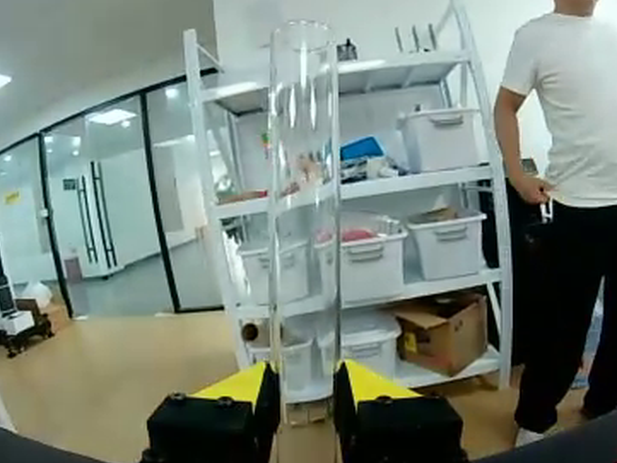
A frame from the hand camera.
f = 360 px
(1) At what distance from the camera does the surface at column 38, row 195 appear (metres)? No need to be exact.
Solution: ~3.4 m
(2) If you measured straight from the surface at column 356, row 5 to the surface at column 487, row 248 with a ruler, what would you get (metres)? No need to be exact.
Solution: ~1.4 m
(3) depth of the surface at column 163, row 36
Report lengths in metres. No need to be exact.
Solution: ~2.9 m
(4) The surface at column 356, row 5 vs the surface at column 146, row 36: is the first one farther from the camera? Write 1 for yes and 0 for no.
Solution: 0
(5) How far does the camera sit from the surface at column 487, row 248 (metres)? No need to be exact.
Solution: ~1.5 m
